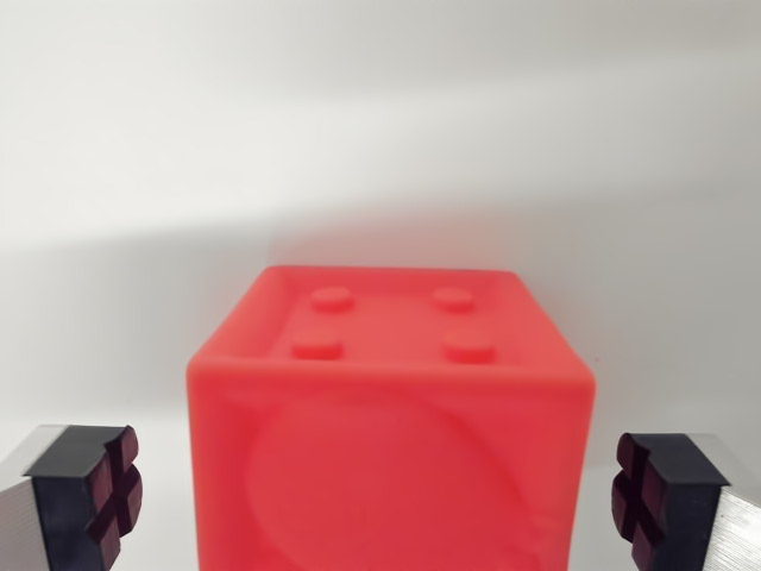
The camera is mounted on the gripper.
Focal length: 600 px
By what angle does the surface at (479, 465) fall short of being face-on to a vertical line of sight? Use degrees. 1 degree
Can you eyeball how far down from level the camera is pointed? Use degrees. 73 degrees
